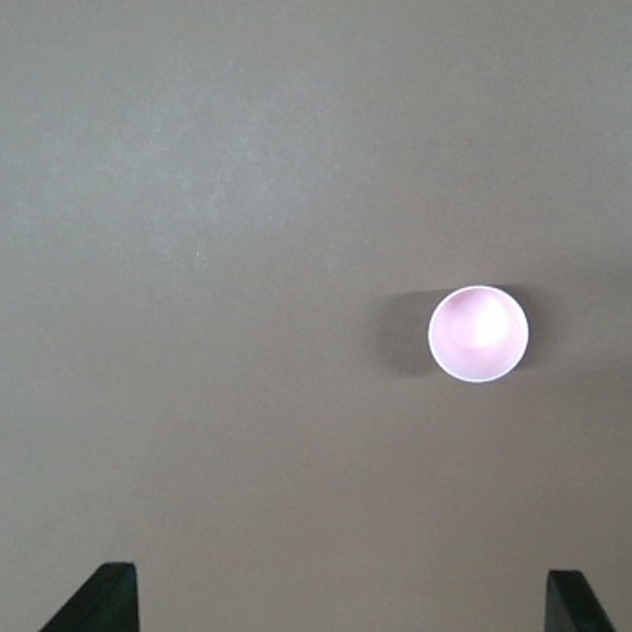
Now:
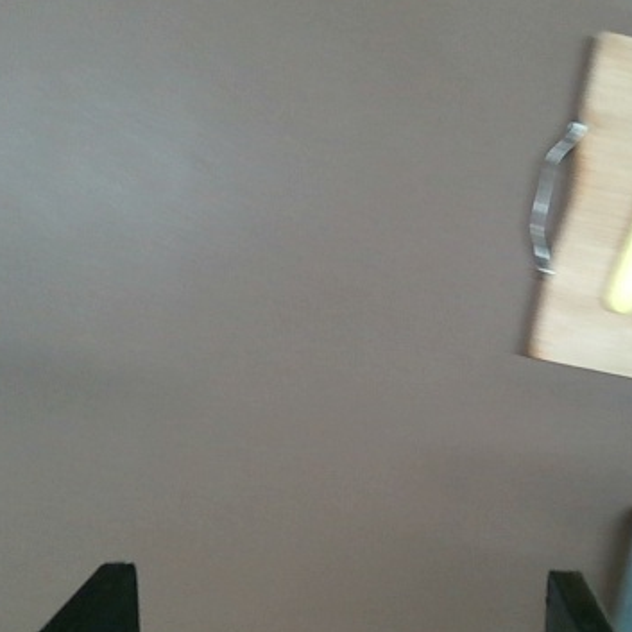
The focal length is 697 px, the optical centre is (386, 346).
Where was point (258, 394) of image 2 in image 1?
[585, 273]
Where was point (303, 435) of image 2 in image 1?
[630, 298]
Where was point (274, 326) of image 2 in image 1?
[587, 212]
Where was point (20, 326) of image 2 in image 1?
[376, 270]
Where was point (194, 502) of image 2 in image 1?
[550, 377]
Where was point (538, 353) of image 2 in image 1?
out of view
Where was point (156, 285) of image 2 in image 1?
[480, 204]
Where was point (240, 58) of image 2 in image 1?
out of view
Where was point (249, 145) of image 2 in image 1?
[532, 62]
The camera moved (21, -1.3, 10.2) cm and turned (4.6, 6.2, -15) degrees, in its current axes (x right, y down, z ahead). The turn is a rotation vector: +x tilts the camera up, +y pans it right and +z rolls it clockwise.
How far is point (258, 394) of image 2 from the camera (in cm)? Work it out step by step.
Same point in image 1: (585, 273)
Lens distortion: small
Without the rotation = (585, 273) rotated by (-4.6, -6.2, 15) degrees = (510, 373)
Parallax in x = 510 − 258 = 252 px
Pixels from centre = 510 − 386 = 124 px
Depth = (focal length × move right − pixels from centre × move ahead) / parallax = (697 × 21 − 124 × 10.2) / 252 = (14637 − 1264.8) / 252 = 13372.2 / 252 = 53.1 cm
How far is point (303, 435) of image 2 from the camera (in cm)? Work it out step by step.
Same point in image 1: (630, 298)
Lens distortion: small
Without the rotation = (630, 298) rotated by (-4.6, -6.2, 15) degrees = (546, 407)
Parallax in x = 546 − 303 = 243 px
Pixels from centre = 546 − 386 = 160 px
Depth = (focal length × move right − pixels from centre × move ahead) / parallax = (697 × 21 − 160 × 10.2) / 243 = (14637 − 1632) / 243 = 13005 / 243 = 53.5 cm
